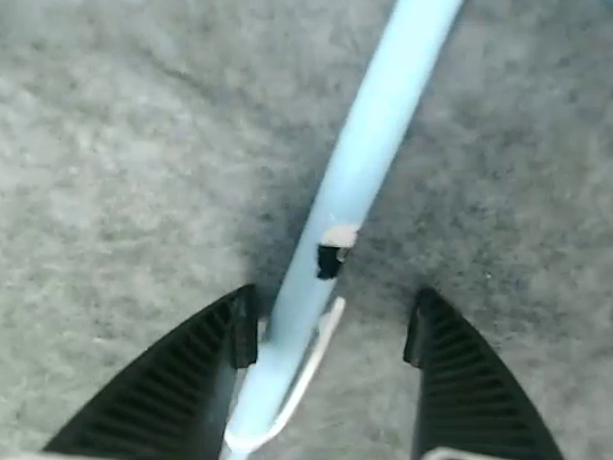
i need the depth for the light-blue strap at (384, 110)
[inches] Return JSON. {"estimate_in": 3.9}
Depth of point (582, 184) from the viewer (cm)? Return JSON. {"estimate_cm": 10.8}
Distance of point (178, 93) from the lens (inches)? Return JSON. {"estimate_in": 4.0}
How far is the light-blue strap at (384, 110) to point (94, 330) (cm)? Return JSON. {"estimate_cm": 8.7}
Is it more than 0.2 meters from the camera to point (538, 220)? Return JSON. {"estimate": false}
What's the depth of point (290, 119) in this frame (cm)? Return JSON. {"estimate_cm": 10.3}
